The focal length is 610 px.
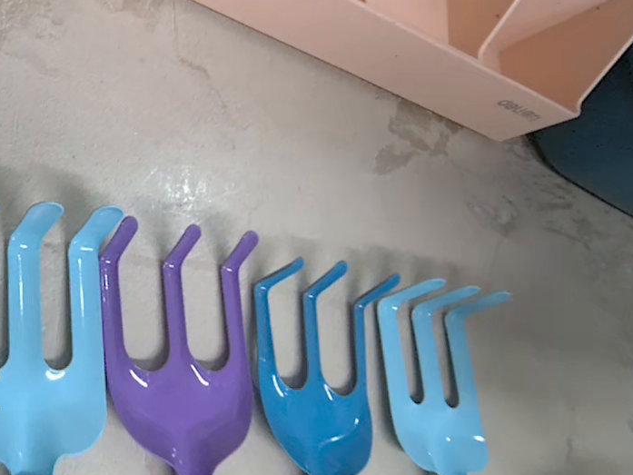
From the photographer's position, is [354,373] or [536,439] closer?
[354,373]

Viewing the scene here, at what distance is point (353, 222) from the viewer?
1.144 ft

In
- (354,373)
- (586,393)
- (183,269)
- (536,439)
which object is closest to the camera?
(183,269)

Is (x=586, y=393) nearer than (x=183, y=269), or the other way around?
(x=183, y=269)

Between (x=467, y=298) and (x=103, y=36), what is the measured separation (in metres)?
0.239

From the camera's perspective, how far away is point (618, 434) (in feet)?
1.527

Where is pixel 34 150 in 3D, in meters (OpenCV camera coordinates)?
(-0.111, -0.033, 0.227)

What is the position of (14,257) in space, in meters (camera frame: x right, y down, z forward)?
(-0.110, 0.008, 0.210)

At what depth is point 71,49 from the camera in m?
0.249

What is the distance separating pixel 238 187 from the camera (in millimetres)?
300

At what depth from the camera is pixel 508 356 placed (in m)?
0.410

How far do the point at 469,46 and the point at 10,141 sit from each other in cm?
25.0

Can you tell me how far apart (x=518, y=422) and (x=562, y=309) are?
0.086m

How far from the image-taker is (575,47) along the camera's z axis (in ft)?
1.400

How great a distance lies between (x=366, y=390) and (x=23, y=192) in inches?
7.37

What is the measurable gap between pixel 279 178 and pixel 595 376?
25.0 cm

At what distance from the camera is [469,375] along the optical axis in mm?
374

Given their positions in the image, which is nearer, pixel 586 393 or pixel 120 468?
pixel 120 468

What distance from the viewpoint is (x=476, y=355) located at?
1.283 feet

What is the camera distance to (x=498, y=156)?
45.2cm

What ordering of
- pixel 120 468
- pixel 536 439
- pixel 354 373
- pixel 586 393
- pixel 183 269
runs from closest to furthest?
pixel 120 468, pixel 183 269, pixel 354 373, pixel 536 439, pixel 586 393

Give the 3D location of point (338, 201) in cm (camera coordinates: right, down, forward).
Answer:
(0.7, -1.8, 34.4)

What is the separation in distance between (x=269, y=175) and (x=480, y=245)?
0.153 m
